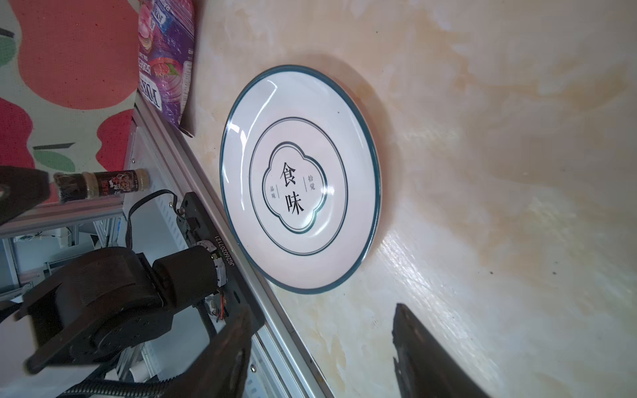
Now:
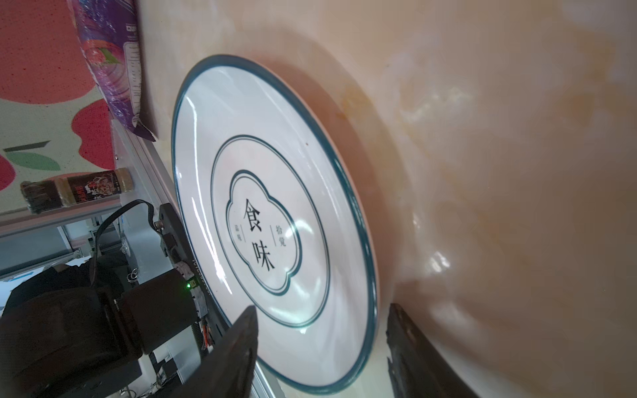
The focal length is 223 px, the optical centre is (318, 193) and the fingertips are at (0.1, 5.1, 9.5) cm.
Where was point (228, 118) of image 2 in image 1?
[277, 106]
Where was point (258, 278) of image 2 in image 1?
[286, 224]
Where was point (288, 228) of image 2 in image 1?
[318, 175]
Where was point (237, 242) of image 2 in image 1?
[270, 201]
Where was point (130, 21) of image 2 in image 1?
[191, 47]
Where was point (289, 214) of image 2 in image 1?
[320, 165]
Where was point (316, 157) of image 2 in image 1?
[346, 119]
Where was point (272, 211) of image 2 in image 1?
[306, 166]
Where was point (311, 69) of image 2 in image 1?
[339, 75]
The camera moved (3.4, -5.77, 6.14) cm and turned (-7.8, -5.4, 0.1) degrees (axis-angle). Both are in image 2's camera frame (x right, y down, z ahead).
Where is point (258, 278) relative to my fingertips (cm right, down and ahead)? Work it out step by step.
In image 1: (286, 224)
Lens distortion: small
Without the rotation = (286, 224) rotated by (7.8, 5.4, -0.1) degrees = (307, 193)
Disparity in y = 193 - 278 = -85 px
Pixels from centre = 193 - 193 = 0 px
Depth = (focal length × move down - pixels from centre × move ahead) / disparity = (223 × (-5.77) - 0 × 6.14) / (-85) = (-1286.71 - 0) / (-85) = -1286.71 / (-85) = 15.1 cm
Right of the camera ≈ -4.1 cm
Down from the camera ≈ 5.4 cm
From the fingertips = (right, down, depth) - fingertips = (-4.1, 5.4, 15.1) - (0.1, 5.1, 9.5) = (-4.2, 0.3, 5.6) cm
Would closing now pinch that exact spot? no
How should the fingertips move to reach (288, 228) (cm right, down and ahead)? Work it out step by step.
In image 1: (318, 175)
Lens distortion: small
Without the rotation = (318, 175) rotated by (7.8, 5.4, -0.1) degrees = (339, 144)
Disparity in y = 144 - 228 = -84 px
Pixels from centre = 144 - 193 = -49 px
Depth = (focal length × move down - pixels from centre × move ahead) / disparity = (223 × (-5.77) - (-49) × 6.14) / (-84) = (-1286.71 - (-300.86)) / (-84) = -985.85 / (-84) = 11.7 cm
Right of the camera ≈ -1.6 cm
Down from the camera ≈ 1.7 cm
From the fingertips = (right, down, depth) - fingertips = (-1.6, 1.7, 11.7) - (0.1, 5.1, 9.5) = (-1.7, -3.4, 2.2) cm
Would closing now pinch that exact spot? no
